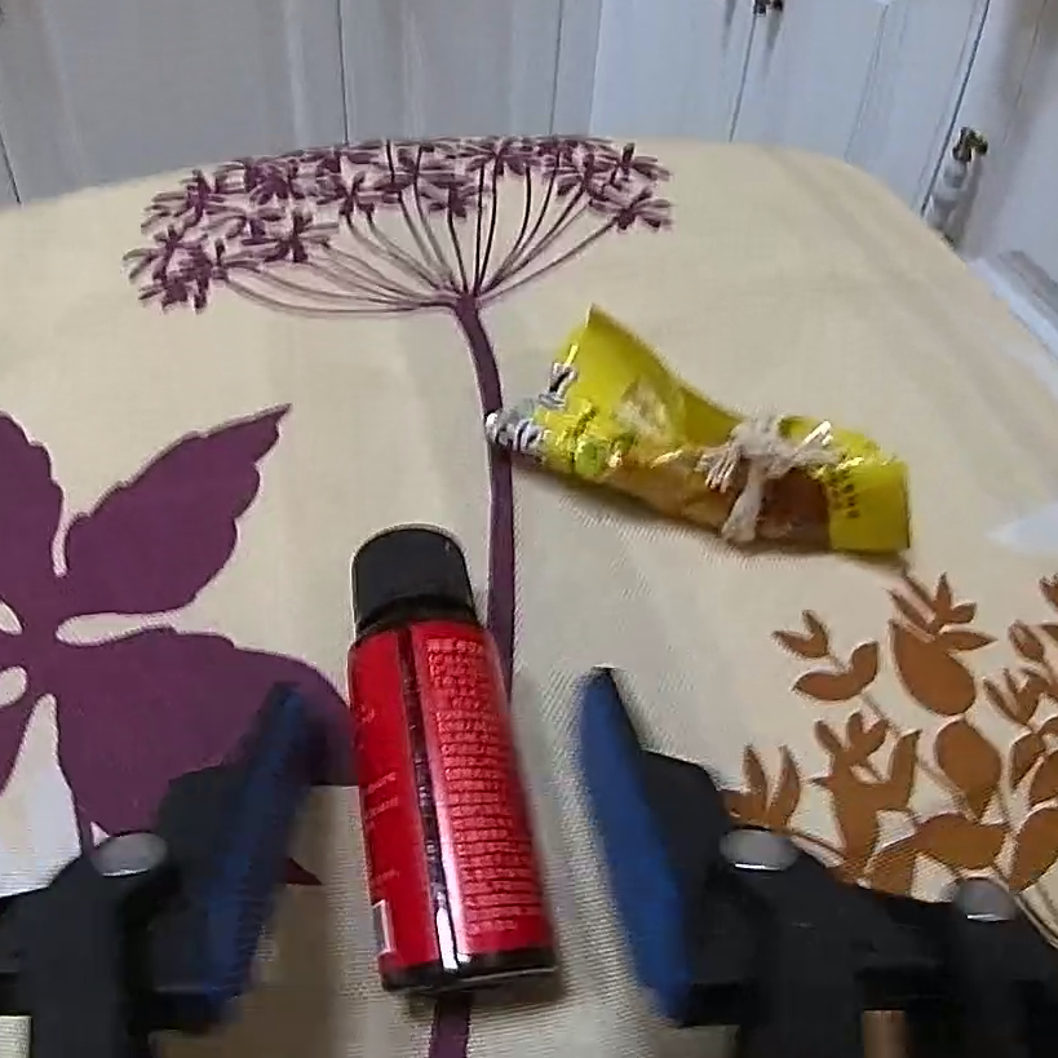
If the small red bottle at (455, 882) is ranked as more distant from the camera than the yellow snack wrapper, is that ranking wrong or correct? Answer in JSON.
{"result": "wrong"}

If pixel rows were numbered from the bottom of the photo upward, which of the small red bottle at (455, 882) or the yellow snack wrapper would sit on a higher-numbered row? Answer in JSON.
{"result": "the yellow snack wrapper"}

Which statement about distance from the camera is false: the small red bottle at (455, 882) is nearer or the yellow snack wrapper is nearer? Answer in JSON.
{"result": "the yellow snack wrapper is nearer"}

